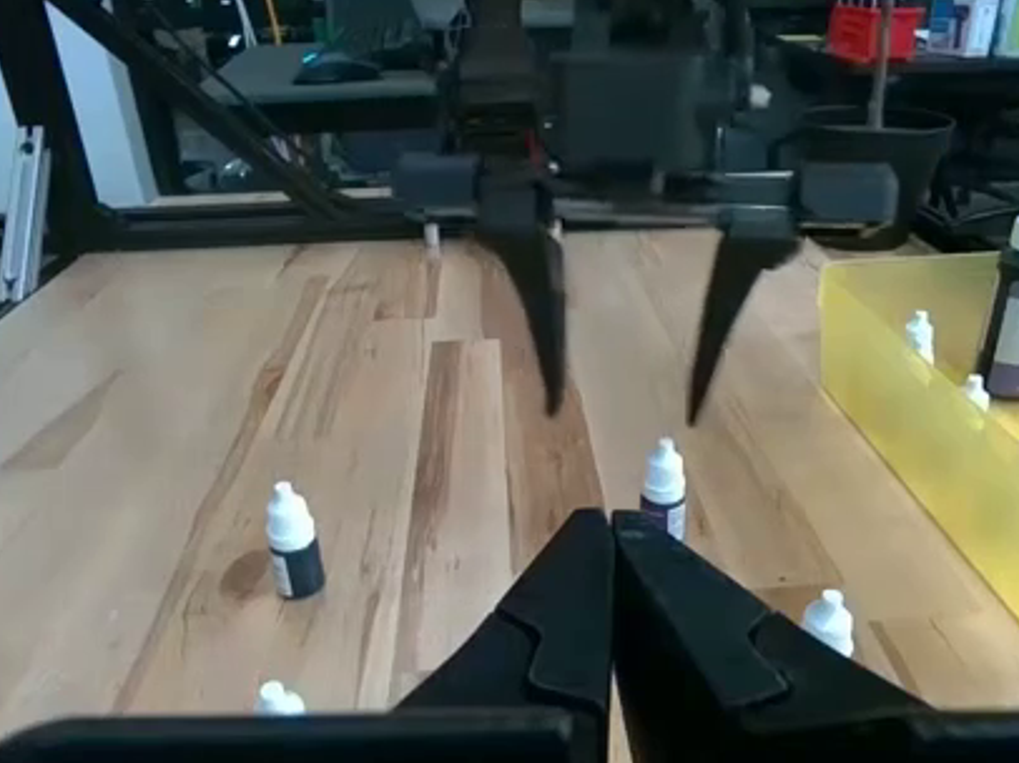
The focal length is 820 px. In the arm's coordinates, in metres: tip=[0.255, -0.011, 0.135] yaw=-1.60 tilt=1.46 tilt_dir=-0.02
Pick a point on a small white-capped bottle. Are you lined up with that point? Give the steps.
Small white-capped bottle: at (666, 465)
Going straight down, the gripper lands: below the picture
Offset right in the picture: about 0.040 m
Offset up in the picture: about 0.196 m
Picture right, in the arm's axes = (cos(yaw), sin(yaw)) = (cos(-1.60), sin(-1.60)) = (-0.029, -1.000)
Picture up, in the arm's axes = (-sin(yaw), cos(yaw)) = (1.000, -0.029)
Move = offset right * picture right + offset up * picture up = 0.040 * (-0.029, -1.000) + 0.196 * (1.000, -0.029) = (0.195, -0.046) m
New position = tip + move = (0.255, -0.011) + (0.195, -0.046) = (0.450, -0.057) m
Length of the move = sqrt(0.195^2 + (-0.046)^2) = 0.200 m
Lined up (within 0.02 m)? 0.200 >= 0.02, so no
